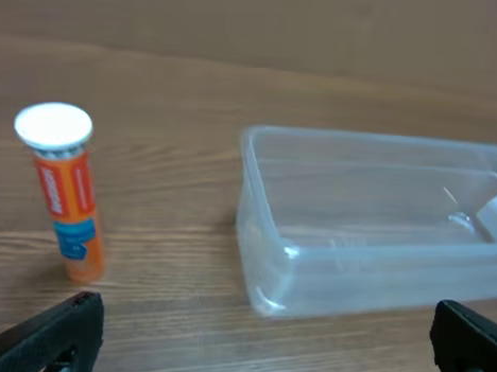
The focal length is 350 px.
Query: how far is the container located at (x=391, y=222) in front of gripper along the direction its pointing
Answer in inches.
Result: 10.5
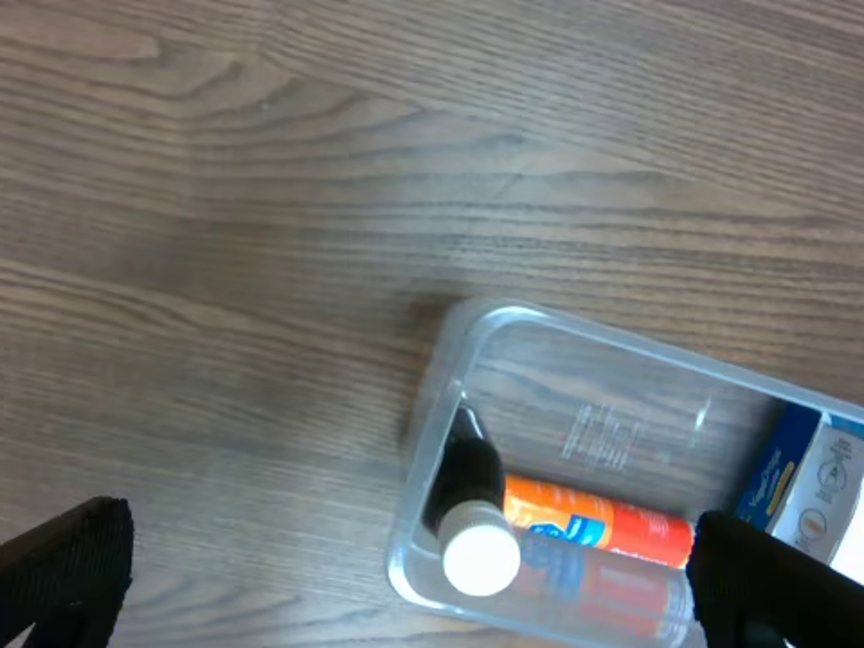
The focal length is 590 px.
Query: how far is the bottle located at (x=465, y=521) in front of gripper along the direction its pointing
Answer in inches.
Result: 3.9
